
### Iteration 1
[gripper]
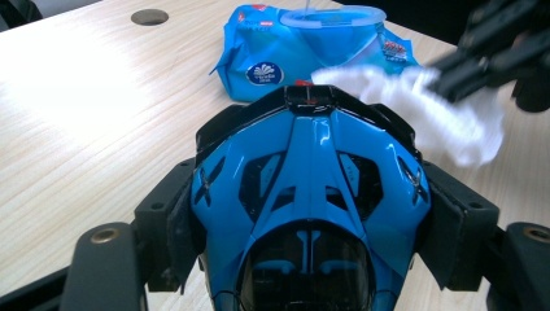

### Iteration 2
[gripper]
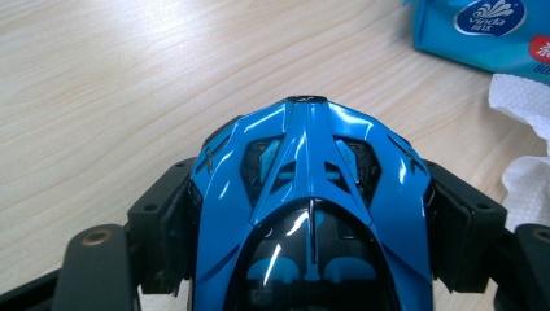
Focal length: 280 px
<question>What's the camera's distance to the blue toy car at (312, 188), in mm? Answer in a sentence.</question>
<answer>Along the camera's viewing axis, the blue toy car at (312, 188) is 66 millimeters out.</answer>
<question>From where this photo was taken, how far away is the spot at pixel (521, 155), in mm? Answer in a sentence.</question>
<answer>The spot at pixel (521, 155) has a depth from the camera of 170 millimeters.</answer>
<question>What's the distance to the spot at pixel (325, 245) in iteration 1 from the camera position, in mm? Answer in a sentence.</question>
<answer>The camera depth at the spot at pixel (325, 245) in iteration 1 is 68 millimeters.</answer>
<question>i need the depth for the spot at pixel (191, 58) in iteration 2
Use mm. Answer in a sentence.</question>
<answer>The camera sees the spot at pixel (191, 58) in iteration 2 at a depth of 184 millimeters.</answer>
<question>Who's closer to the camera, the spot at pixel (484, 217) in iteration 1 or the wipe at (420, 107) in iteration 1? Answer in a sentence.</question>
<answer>When the spot at pixel (484, 217) in iteration 1 and the wipe at (420, 107) in iteration 1 are compared by distance to the camera, the closer is the spot at pixel (484, 217) in iteration 1.</answer>
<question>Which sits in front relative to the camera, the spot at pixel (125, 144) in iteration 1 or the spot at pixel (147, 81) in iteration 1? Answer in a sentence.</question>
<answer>Between the spot at pixel (147, 81) in iteration 1 and the spot at pixel (125, 144) in iteration 1, the nearer to the camera turns out to be the spot at pixel (125, 144) in iteration 1.</answer>
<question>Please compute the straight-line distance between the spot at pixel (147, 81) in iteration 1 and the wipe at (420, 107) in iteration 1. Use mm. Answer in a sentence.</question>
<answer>distance from the spot at pixel (147, 81) in iteration 1 to the wipe at (420, 107) in iteration 1 is roughly 267 millimeters</answer>
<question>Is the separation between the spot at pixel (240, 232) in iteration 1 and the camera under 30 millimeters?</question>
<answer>no</answer>
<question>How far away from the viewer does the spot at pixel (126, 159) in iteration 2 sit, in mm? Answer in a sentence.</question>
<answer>The spot at pixel (126, 159) in iteration 2 lies at roughly 145 millimeters from the camera.</answer>
